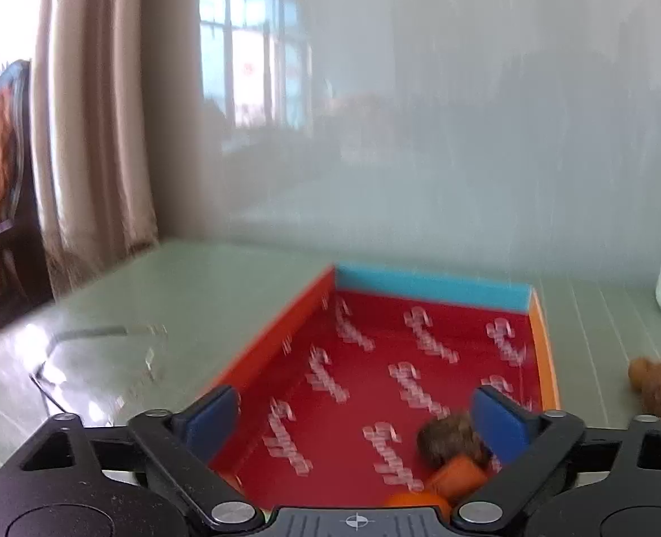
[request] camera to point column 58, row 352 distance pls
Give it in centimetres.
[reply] 33.0 centimetres
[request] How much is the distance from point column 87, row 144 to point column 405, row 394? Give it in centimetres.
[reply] 60.6 centimetres
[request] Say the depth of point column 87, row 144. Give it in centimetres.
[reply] 57.6 centimetres
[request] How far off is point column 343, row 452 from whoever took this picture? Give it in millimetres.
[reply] 231 millimetres
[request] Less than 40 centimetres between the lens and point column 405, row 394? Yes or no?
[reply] Yes
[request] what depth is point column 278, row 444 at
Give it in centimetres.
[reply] 23.8 centimetres
